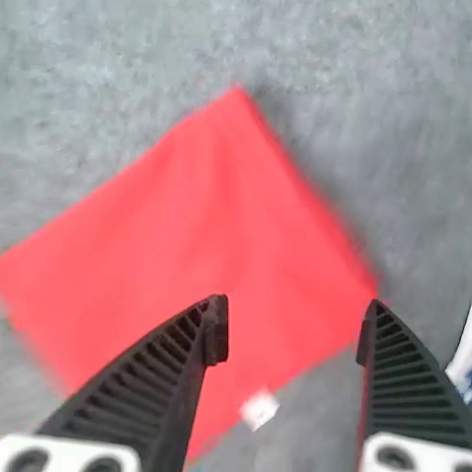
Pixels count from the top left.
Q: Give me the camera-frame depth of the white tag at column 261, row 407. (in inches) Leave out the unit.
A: 10.2
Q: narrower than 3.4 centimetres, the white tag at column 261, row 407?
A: Yes
